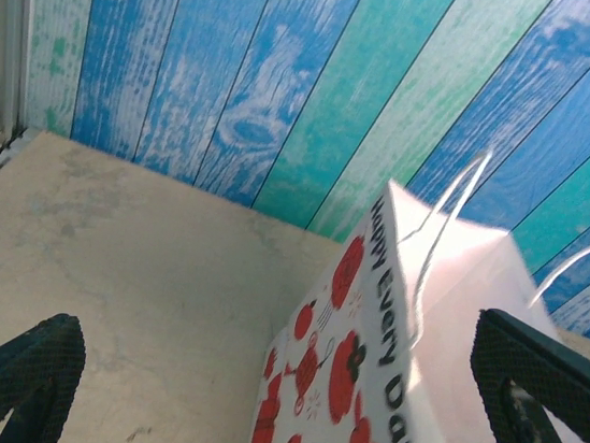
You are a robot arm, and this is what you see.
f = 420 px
| the bag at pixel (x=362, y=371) z distance from camera | 245 mm. |
| left or right from the fingertips to the bag | Right. |
